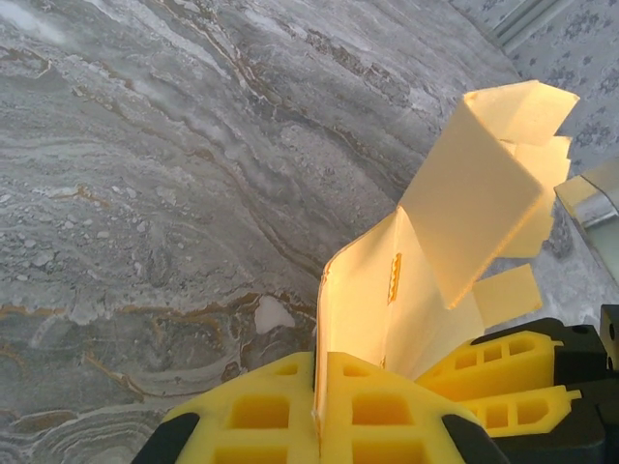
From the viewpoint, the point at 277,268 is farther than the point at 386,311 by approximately 0.066 m.
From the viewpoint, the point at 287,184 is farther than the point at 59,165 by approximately 0.070 m.
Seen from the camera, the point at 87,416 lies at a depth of 0.128 m.
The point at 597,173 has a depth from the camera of 0.125 m.
